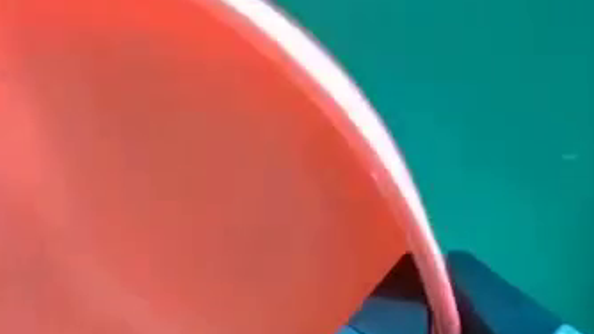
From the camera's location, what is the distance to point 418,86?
0.153m

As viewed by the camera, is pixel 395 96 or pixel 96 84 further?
pixel 395 96

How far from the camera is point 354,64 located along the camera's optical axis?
0.155 metres

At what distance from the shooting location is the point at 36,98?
4.57 inches

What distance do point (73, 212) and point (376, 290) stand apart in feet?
0.227

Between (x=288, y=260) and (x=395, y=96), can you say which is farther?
(x=395, y=96)

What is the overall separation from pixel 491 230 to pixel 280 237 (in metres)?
0.074

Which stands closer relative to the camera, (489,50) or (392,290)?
(392,290)

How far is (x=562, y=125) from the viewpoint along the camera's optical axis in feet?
0.477

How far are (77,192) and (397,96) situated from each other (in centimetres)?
8.1

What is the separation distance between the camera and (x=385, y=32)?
0.151 meters

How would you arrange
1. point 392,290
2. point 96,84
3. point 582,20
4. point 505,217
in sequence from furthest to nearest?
1. point 505,217
2. point 582,20
3. point 96,84
4. point 392,290

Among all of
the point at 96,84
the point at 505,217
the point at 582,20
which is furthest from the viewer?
the point at 505,217

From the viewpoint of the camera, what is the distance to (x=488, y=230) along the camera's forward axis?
0.521ft

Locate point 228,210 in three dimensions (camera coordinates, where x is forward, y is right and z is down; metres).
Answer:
(0.116, -0.013, 0.009)

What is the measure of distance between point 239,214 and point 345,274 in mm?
24

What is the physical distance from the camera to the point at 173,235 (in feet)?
0.398

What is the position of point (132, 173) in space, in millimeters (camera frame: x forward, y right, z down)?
(118, -31, 1)

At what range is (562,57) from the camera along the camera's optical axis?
140 millimetres

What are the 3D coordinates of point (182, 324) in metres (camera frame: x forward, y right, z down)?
(0.126, -0.024, 0.033)

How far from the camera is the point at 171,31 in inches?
3.95

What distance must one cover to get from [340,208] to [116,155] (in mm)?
45
